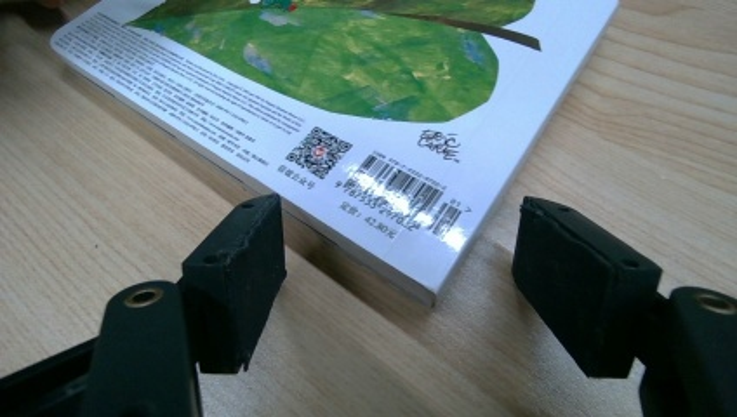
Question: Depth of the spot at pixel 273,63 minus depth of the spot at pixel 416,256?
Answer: 1.4 inches

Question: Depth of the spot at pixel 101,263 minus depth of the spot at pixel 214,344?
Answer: 1.9 inches

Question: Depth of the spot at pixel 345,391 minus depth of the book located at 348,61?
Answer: -0.9 inches

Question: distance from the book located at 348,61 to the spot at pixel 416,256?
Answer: 2.6 inches

